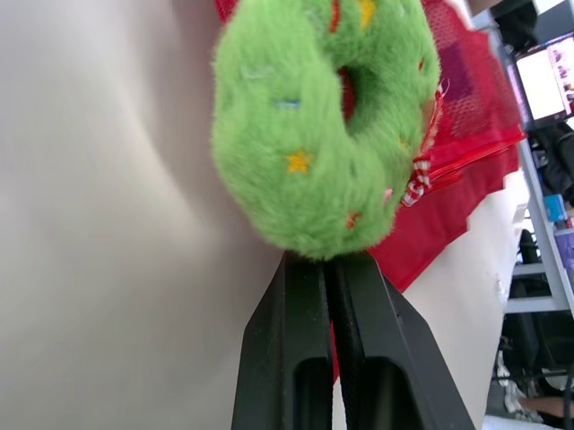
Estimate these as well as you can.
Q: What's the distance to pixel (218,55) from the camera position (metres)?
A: Around 0.07 metres.
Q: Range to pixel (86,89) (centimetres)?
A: Around 7 centimetres.
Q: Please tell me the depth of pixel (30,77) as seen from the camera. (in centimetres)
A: Around 7 centimetres.
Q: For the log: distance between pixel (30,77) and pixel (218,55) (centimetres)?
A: Around 4 centimetres.
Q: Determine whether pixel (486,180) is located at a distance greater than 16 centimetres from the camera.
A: Yes.
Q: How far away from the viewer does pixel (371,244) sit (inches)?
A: Around 3 inches.
